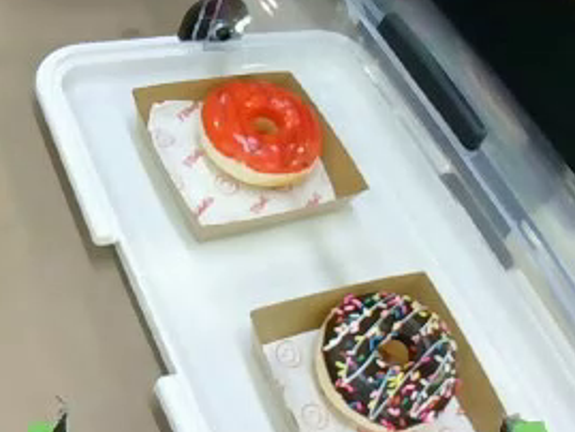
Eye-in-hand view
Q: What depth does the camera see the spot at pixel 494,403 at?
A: Approximately 0.489 meters.
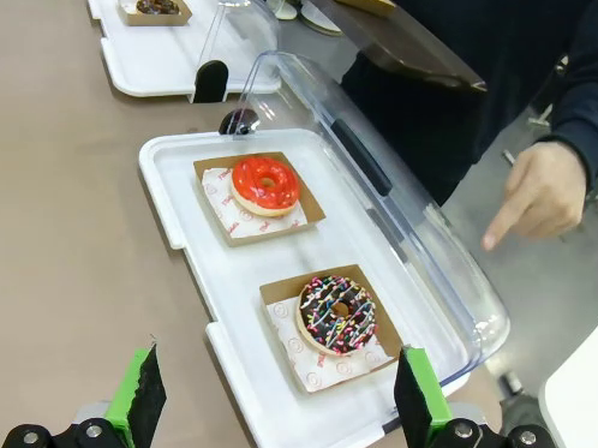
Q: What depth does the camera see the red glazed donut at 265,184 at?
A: Approximately 0.570 meters.
